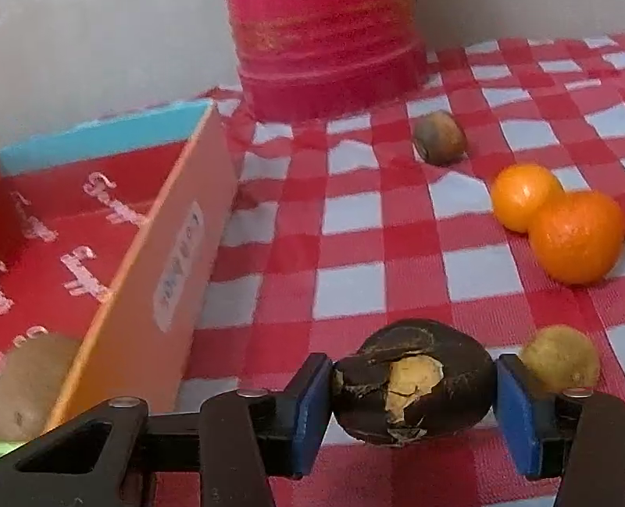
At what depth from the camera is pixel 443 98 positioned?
40.1cm

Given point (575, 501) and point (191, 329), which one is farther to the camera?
point (191, 329)

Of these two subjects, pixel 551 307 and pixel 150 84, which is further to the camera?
pixel 150 84

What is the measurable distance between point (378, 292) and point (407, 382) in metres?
0.117

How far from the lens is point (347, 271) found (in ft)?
0.863

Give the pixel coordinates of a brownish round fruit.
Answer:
(440,139)

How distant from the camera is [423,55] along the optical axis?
16.89 inches

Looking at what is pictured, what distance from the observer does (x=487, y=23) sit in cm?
50.3

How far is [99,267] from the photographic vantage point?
1.007 ft

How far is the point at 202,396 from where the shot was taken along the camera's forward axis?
218 millimetres

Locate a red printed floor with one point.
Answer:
(57,237)

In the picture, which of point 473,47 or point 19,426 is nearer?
point 19,426

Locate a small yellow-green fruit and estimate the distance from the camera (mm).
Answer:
[559,357], 161 mm

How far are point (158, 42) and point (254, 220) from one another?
0.320m

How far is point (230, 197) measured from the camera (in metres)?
0.328

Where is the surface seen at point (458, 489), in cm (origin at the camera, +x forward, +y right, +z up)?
(16.0, 4.1, -7.1)

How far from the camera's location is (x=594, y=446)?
7.7cm

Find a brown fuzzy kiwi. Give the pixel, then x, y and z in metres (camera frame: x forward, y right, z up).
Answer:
(23, 395), at (0.175, -0.098, -0.047)

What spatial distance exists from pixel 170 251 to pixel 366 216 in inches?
4.33

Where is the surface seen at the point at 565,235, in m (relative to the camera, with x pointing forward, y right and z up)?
(0.203, 0.093, 0.006)

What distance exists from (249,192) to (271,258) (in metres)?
0.073
